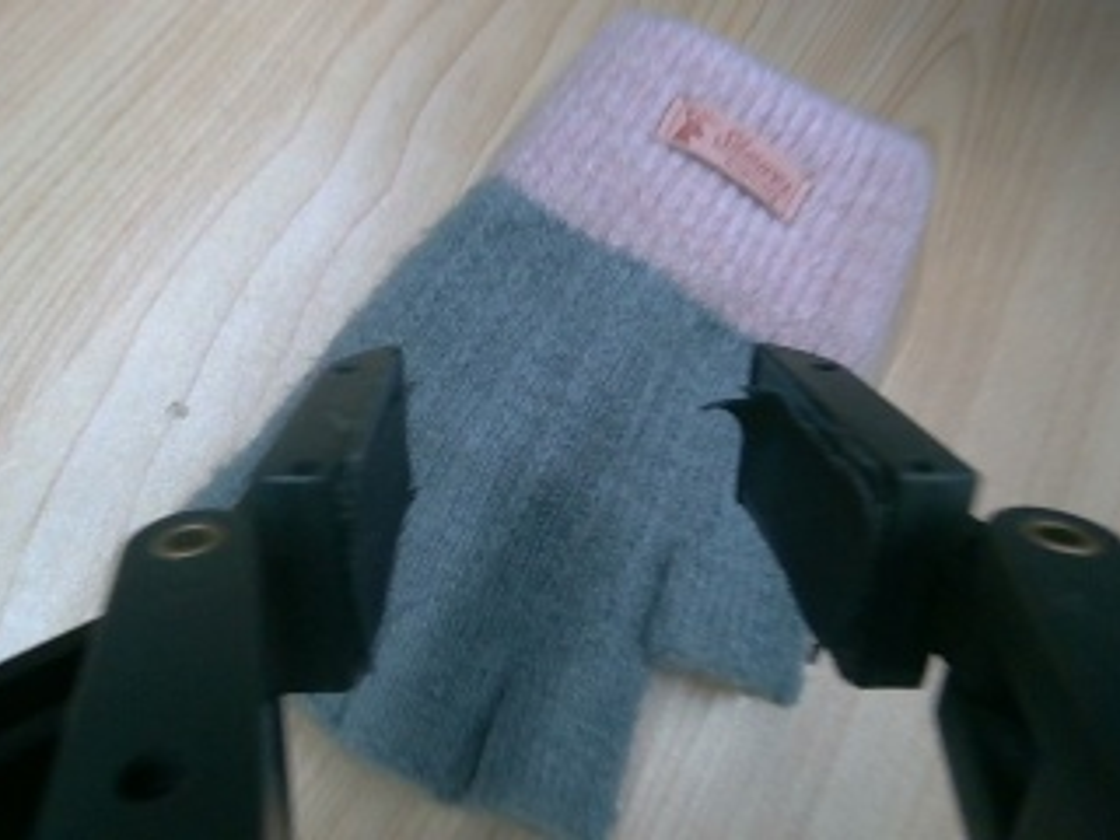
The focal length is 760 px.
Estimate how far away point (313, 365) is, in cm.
15.8
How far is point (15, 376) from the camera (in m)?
0.157
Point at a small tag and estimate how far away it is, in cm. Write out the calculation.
Position in the image: (701, 131)
Edge pixels: (671, 111), (804, 201)
Apparent size = √((804 - 671)² + (201 - 111)²) = 161 px
Actual size ≈ 3.2 cm
Depth = focal length × actual size / apparent size = 760 × 3.2 / 161 = 15.1 cm
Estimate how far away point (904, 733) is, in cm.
15.4
